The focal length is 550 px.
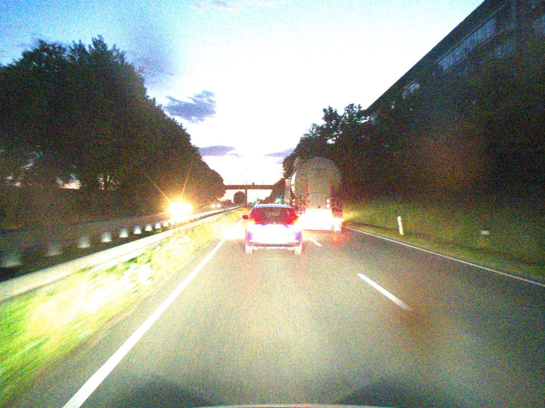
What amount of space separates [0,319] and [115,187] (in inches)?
2486

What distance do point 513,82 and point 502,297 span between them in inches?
976

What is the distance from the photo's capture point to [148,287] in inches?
361

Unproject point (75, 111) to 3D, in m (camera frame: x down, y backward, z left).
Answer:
(-6.57, -40.97, 14.68)

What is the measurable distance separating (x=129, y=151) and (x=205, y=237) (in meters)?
38.5

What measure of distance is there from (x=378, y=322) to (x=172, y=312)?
2841mm

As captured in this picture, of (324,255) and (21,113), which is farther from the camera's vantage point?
(21,113)

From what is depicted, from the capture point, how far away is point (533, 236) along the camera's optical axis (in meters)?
17.1

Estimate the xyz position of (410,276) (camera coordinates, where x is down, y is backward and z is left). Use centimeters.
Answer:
(148, -1173, -293)

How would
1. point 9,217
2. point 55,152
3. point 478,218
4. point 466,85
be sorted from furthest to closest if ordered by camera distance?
1. point 55,152
2. point 466,85
3. point 9,217
4. point 478,218

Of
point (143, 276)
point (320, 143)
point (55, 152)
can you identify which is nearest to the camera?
point (143, 276)

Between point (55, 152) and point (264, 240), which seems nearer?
point (264, 240)

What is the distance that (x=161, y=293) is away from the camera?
9300mm

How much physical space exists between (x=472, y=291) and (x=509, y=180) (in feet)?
96.7

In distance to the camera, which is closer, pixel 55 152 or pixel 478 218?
pixel 478 218

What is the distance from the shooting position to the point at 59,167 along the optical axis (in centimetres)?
4500

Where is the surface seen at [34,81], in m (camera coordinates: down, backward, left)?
(-7.35, -34.55, 15.00)

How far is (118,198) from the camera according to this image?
6721 cm

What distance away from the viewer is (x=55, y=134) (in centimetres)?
4065

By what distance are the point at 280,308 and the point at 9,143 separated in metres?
30.9

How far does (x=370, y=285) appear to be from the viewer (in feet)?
34.0

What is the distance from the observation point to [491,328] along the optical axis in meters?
6.93

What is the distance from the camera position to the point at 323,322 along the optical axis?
711 cm
